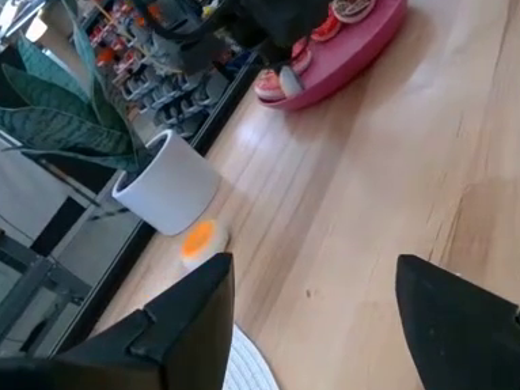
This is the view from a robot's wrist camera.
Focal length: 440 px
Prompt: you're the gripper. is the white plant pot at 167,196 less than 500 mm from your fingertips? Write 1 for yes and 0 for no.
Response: 1

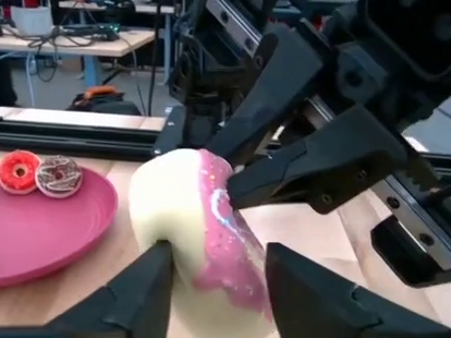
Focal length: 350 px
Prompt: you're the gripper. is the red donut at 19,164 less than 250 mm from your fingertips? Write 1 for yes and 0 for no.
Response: 0

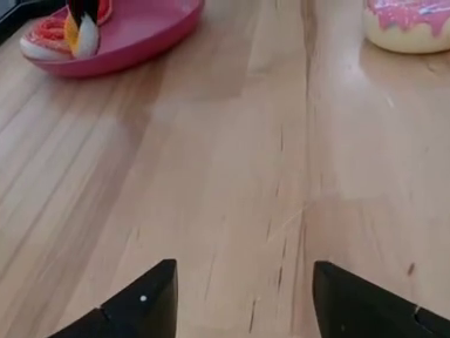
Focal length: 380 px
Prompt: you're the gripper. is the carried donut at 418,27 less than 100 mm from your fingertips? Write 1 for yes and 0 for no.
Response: 0

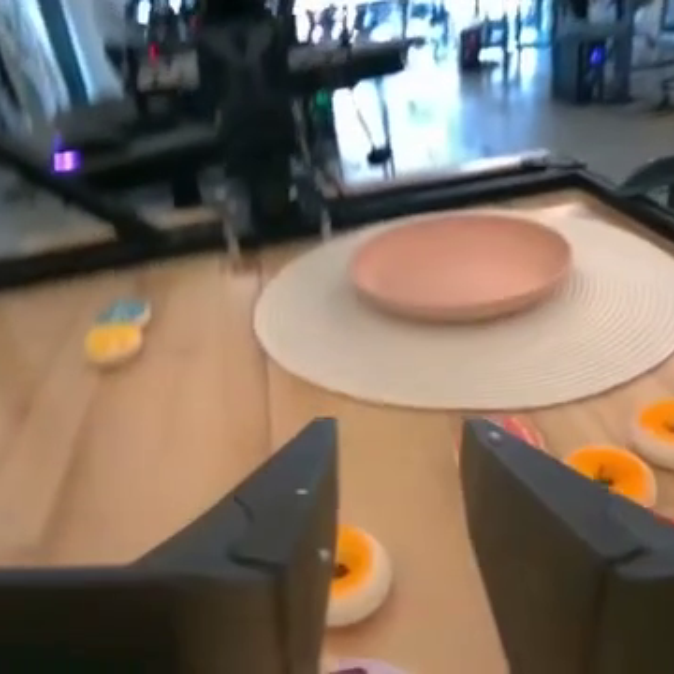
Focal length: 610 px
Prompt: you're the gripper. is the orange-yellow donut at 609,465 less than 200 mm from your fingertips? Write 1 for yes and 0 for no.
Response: 0

